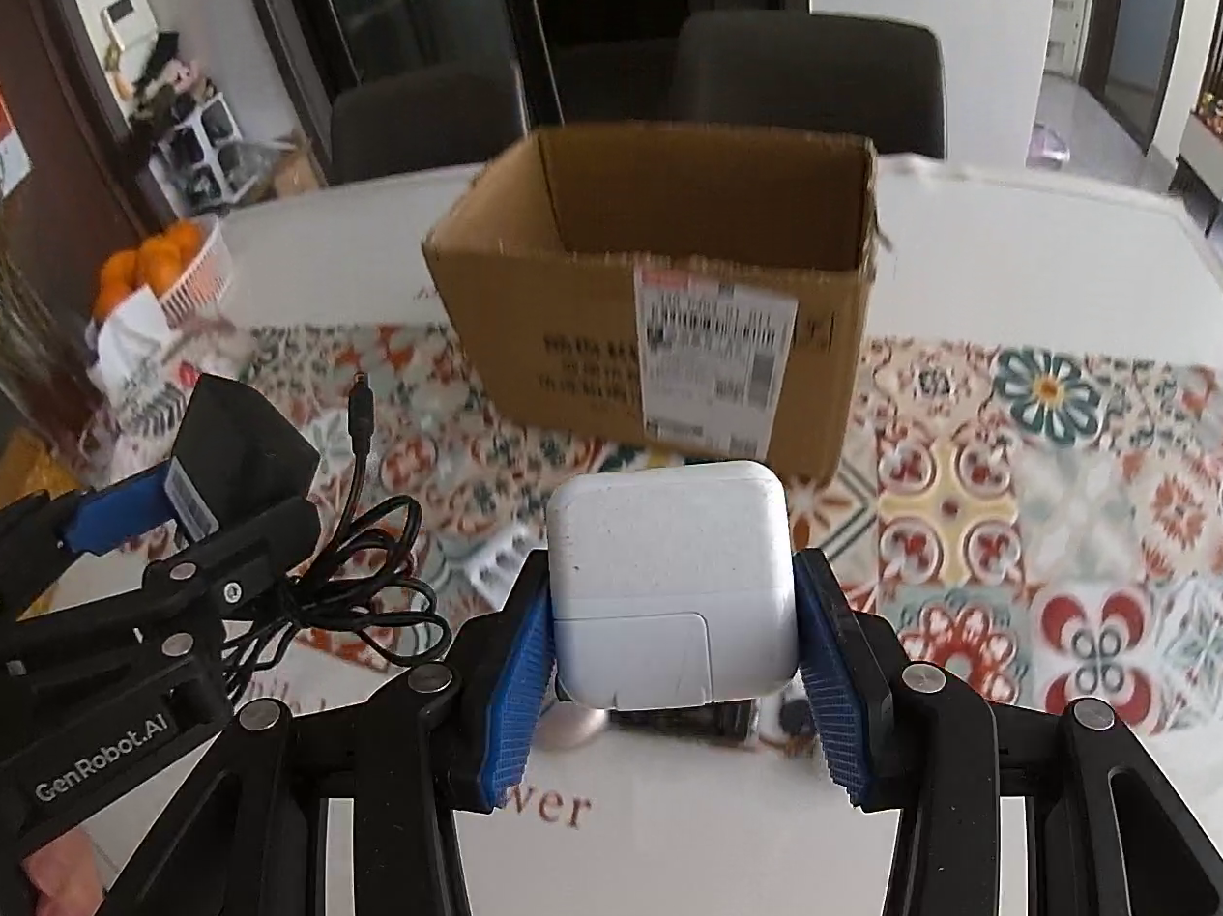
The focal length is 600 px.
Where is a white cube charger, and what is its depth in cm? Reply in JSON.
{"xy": [668, 568], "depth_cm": 10.0}
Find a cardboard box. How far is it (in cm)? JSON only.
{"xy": [561, 219], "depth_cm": 44.2}
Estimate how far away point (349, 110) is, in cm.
74.2
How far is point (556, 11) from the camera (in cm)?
284.5
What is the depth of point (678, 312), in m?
0.28
